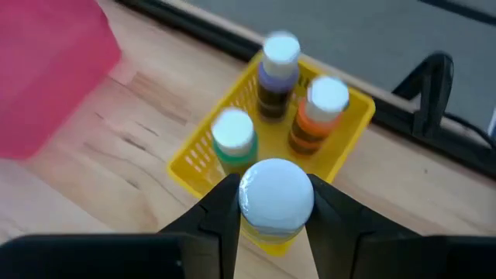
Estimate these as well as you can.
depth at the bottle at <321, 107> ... 17 cm
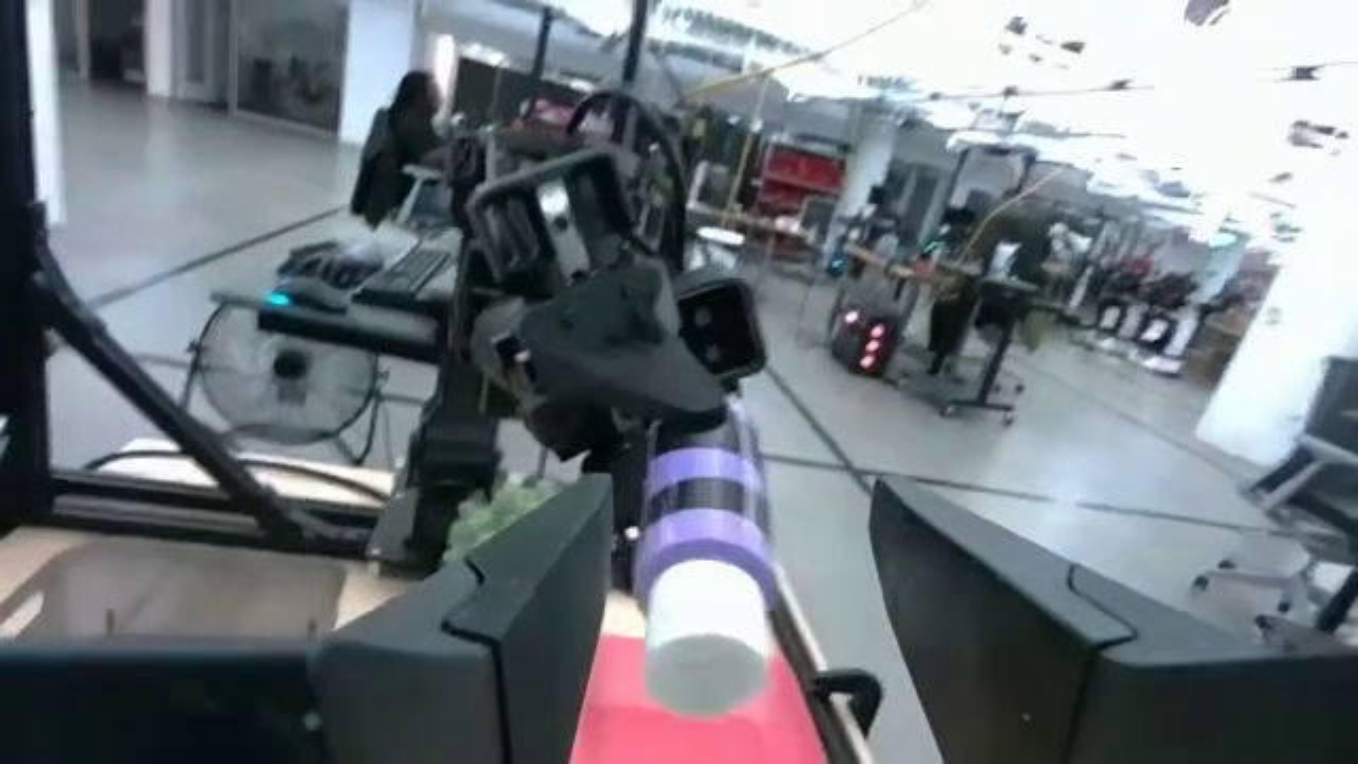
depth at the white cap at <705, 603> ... 14 cm
